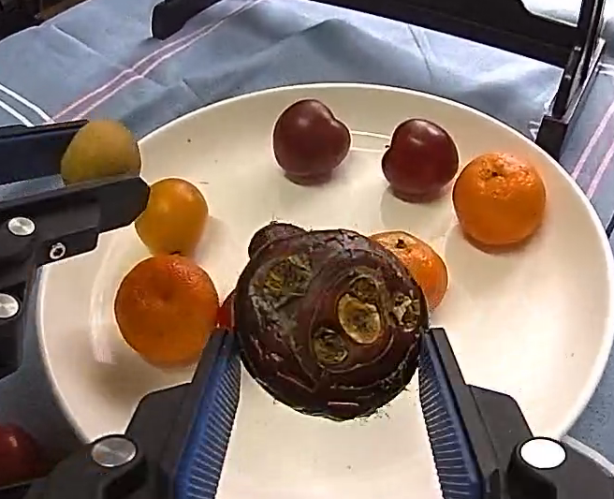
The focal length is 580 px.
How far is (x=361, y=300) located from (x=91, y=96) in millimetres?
355

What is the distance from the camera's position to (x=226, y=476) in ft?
0.672

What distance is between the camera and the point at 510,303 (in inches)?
9.88

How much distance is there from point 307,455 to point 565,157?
0.785 ft

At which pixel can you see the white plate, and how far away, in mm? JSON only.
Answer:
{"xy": [543, 339], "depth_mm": 231}

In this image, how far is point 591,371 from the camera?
19.2 cm

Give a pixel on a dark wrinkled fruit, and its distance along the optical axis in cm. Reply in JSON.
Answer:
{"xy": [330, 322], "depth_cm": 11.5}

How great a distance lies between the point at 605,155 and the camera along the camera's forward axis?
0.327 metres

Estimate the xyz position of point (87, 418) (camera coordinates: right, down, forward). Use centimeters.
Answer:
(-8.2, 6.5, 19.9)

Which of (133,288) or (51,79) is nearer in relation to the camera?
(133,288)

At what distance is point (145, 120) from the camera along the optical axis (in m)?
0.364

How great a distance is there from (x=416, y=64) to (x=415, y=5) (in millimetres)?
45

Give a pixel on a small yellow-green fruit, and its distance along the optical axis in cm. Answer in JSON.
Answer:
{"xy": [98, 152], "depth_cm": 16.8}

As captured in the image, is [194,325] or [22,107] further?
[22,107]

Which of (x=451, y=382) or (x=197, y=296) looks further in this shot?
(x=197, y=296)

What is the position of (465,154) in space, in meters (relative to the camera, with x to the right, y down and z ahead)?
(0.087, -0.052, 0.304)

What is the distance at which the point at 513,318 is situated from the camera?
9.66 inches

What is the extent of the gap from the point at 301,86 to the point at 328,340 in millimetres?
249

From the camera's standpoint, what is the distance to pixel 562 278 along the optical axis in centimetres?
24.5

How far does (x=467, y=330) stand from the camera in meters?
0.244
